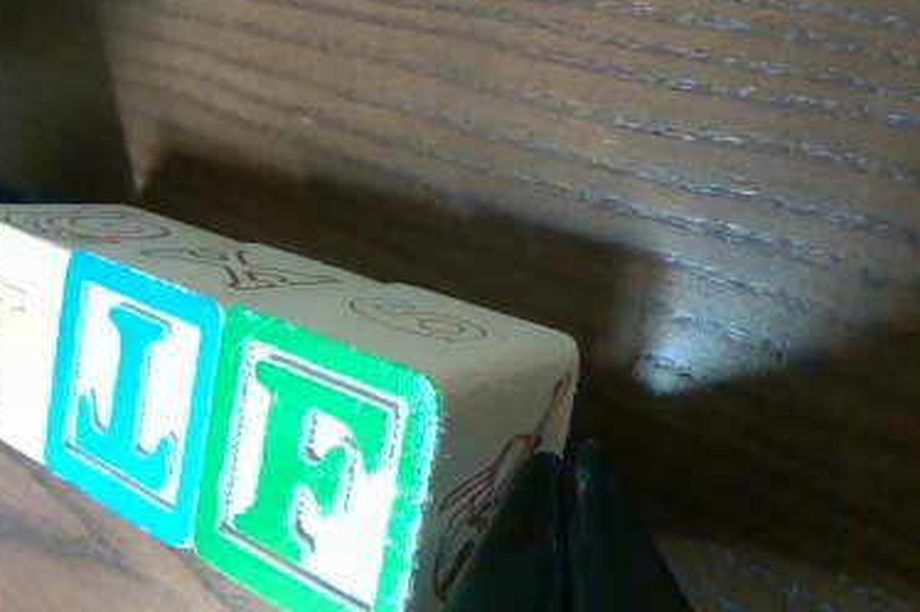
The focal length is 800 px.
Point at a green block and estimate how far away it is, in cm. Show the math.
Location: (321, 446)
Edge pixels: (287, 611), (339, 343)
Apparent size = √((339 - 287)² + (611 - 343)²) = 273 px
Actual size ≈ 2.9 cm
Depth = focal length × actual size / apparent size = 800 × 2.9 / 273 = 8.5 cm
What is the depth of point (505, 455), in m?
0.086
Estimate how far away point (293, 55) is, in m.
0.123
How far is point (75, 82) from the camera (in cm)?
15.0
